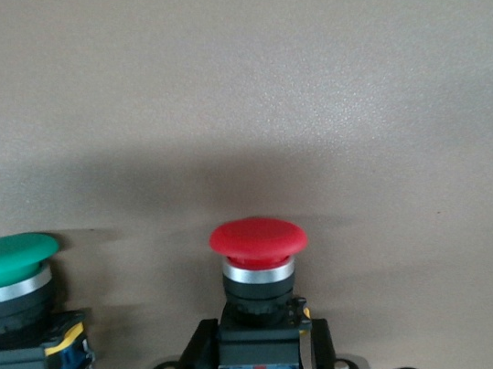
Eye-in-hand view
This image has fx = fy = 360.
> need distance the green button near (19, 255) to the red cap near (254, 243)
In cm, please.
That's roughly 9.6 cm.
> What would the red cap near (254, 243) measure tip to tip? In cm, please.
4.0 cm, roughly.
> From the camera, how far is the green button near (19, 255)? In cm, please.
It's 14.2 cm away.
